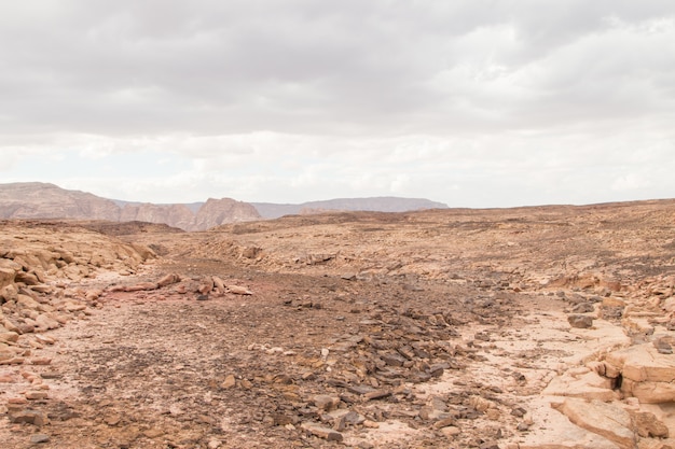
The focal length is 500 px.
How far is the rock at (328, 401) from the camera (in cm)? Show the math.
Endpoints: (313, 400), (340, 402)
True size ≈ 35.0 cm
Size in the image = sqrt((340 - 313)^2 + (402 - 400)^2) = 27 px
Depth = focal length * true size / size in the image = 500 * 35.0 / 27 = 648.1 cm
